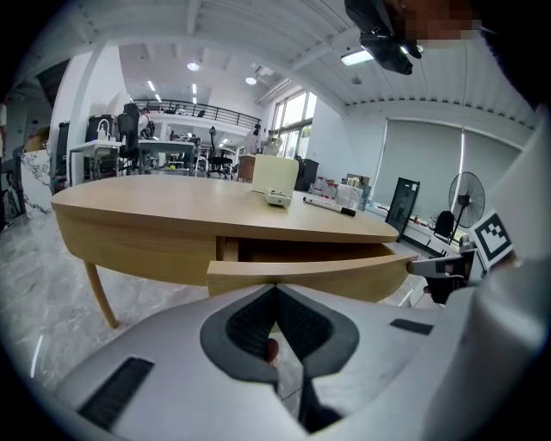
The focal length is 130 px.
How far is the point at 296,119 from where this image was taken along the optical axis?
4752 mm

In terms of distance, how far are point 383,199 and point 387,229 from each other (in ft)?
10.31

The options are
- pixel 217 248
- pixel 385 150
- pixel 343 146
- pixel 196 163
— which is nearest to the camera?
pixel 217 248

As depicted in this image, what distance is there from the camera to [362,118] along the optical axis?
2375 mm

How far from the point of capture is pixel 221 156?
2.73 metres

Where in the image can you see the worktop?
[171,194]

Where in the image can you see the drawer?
[301,272]

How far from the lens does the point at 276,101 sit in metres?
5.41

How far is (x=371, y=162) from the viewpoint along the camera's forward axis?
244.4 cm

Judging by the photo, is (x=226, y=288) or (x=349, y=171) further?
(x=349, y=171)

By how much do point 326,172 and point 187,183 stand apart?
3.85m

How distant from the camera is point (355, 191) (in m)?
0.31

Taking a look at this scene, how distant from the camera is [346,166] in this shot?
2.96 metres

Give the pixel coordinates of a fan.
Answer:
(465, 195)

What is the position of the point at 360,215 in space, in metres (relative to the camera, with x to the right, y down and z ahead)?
(0.260, -0.015, 0.350)

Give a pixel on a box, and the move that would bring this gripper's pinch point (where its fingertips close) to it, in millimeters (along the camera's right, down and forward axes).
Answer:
(275, 175), offset (-2, -175, 228)

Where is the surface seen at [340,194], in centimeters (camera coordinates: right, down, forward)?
(18.5, -7.4, 33.5)

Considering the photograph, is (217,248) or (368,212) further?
(368,212)

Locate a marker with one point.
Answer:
(332, 206)

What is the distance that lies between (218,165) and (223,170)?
0.632 ft

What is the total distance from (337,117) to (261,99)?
5.11 metres

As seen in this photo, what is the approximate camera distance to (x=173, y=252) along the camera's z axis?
6.04 inches
